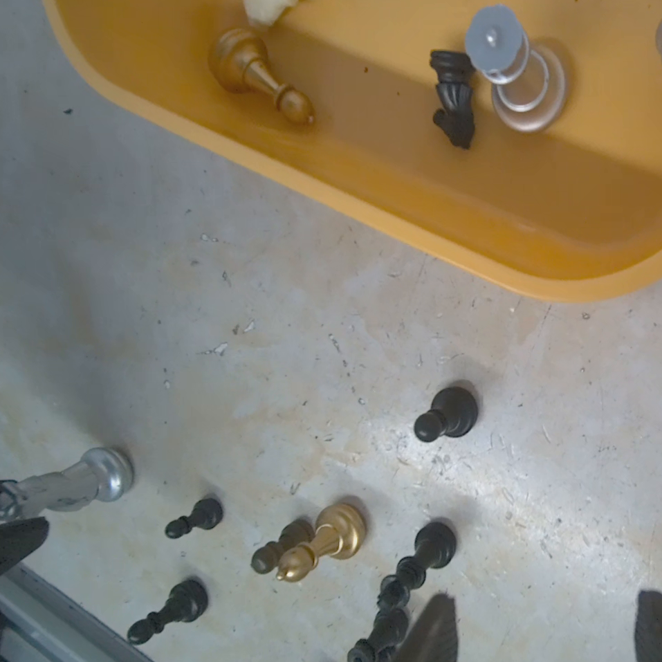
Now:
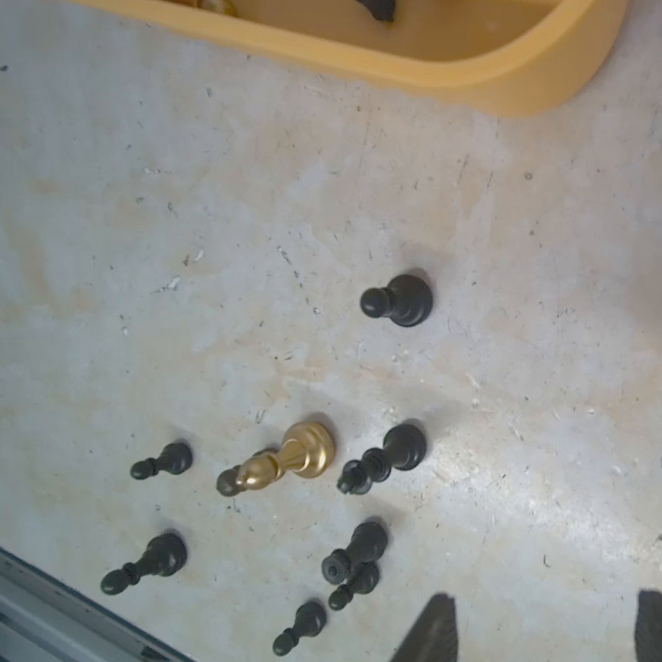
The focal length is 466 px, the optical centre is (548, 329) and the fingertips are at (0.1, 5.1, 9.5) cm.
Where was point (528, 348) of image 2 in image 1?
[566, 475]
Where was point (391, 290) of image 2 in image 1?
[442, 412]
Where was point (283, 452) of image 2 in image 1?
[319, 538]
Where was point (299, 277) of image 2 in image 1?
[348, 367]
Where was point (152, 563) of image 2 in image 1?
[175, 611]
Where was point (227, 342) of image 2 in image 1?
[269, 414]
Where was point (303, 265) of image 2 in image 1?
[352, 356]
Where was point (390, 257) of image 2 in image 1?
[440, 365]
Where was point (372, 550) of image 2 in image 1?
[394, 635]
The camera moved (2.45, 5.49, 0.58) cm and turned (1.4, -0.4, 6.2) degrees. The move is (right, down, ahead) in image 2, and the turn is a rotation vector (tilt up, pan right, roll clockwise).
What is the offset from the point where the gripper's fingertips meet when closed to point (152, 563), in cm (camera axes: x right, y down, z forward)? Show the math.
Match in image 1: (175, 611)
Lens distortion: small
Without the rotation = (175, 611) rotated by (-1.4, 0.4, -6.2) degrees = (208, 664)
Shift in y = 664 - 563 = 101 px
Pixels from centre = 664 - 329 = 335 px
Depth = (focal length × move down - pixels from centre × move ahead) / shift = (466 × 5.49 - 335 × 0.58) / 101 = (2558.34 - 194.3) / 101 = 2364.04 / 101 = 23.4 cm
Right of the camera ≈ -19.9 cm
Down from the camera ≈ 11.0 cm
Offset = (right, down, depth) - fingertips = (-19.9, 11.0, 23.4) - (0.1, 5.1, 9.5) = (-20.0, 5.9, 13.9) cm
If I closed now, would that point be between the fingertips? no
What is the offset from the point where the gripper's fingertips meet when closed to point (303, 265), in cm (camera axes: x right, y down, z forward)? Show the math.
Match in image 1: (352, 356)
Lens distortion: small
Without the rotation = (352, 356) rotated by (-1.4, 0.4, -6.2) degrees = (360, 388)
Shift in y = 388 - 265 = 123 px
Pixels from centre = 388 - 329 = 59 px
Depth = (focal length × move down - pixels from centre × move ahead) / shift = (466 × 5.49 - 59 × 0.58) / 123 = (2558.34 - 34.22) / 123 = 2524.12 / 123 = 20.5 cm
Right of the camera = (x - centre x) × depth / focal length = (303 - 548) × 20.5 / 466 = -10.8 cm
Down from the camera = (y - centre y) × depth / focal length = (265 - 329) × 20.5 / 466 = -2.8 cm
Offset = (right, down, depth) - fingertips = (-10.8, -2.8, 20.5) - (0.1, 5.1, 9.5) = (-10.9, -7.9, 11.0) cm
If I closed now, would that point be between the fingertips? no
